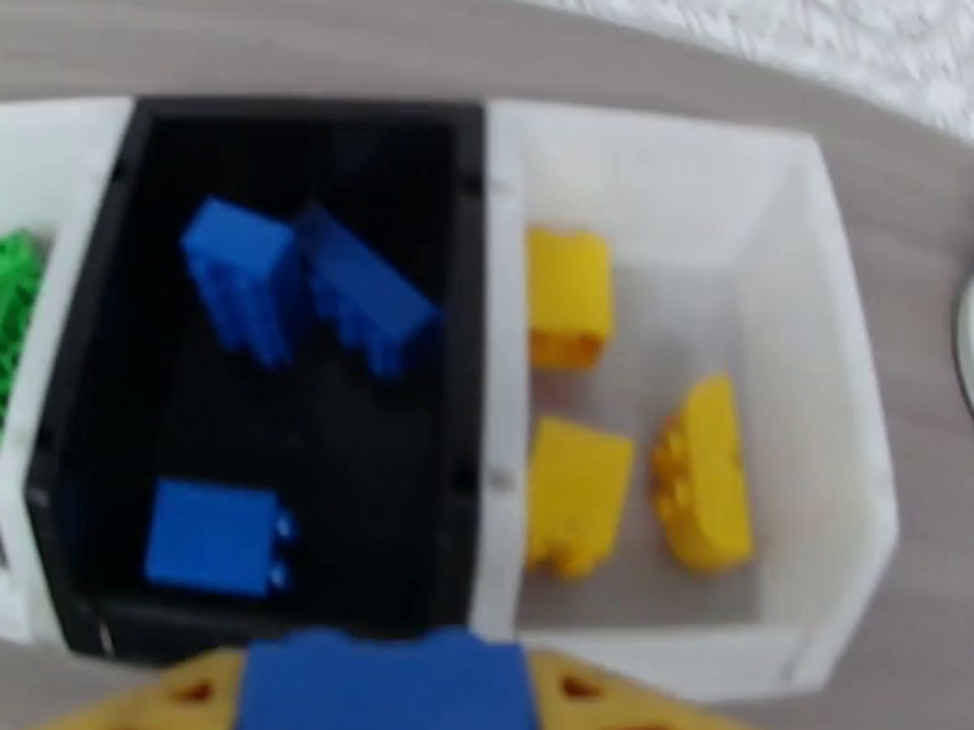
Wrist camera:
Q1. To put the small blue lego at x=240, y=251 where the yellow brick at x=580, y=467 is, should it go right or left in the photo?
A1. right

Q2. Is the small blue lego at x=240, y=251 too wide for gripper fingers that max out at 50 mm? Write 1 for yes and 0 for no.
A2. 0

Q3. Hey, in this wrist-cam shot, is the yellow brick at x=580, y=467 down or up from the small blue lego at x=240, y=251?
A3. down

